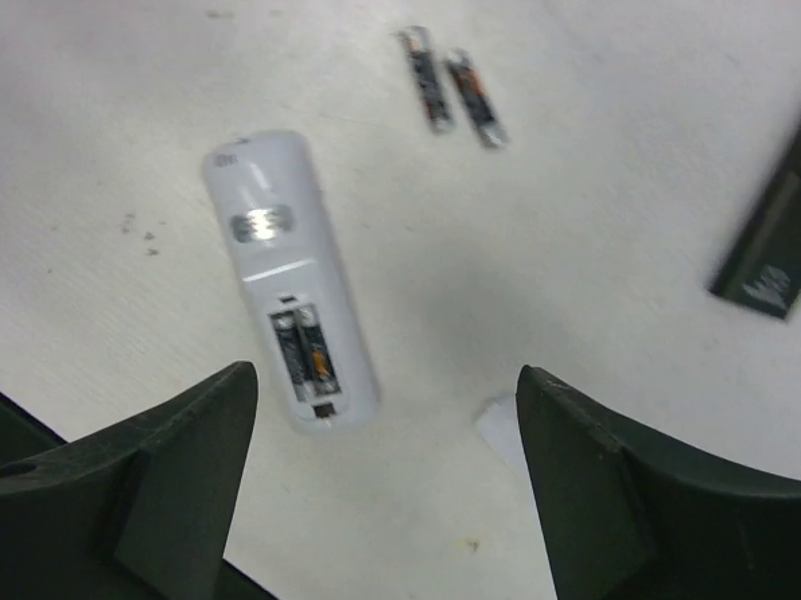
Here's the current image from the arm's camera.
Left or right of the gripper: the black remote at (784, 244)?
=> right
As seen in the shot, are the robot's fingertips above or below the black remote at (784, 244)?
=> below
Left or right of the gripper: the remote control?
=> left
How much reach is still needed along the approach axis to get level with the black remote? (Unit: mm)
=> 92
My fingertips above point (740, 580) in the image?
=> yes
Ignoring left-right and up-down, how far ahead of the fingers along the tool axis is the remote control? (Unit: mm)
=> 85
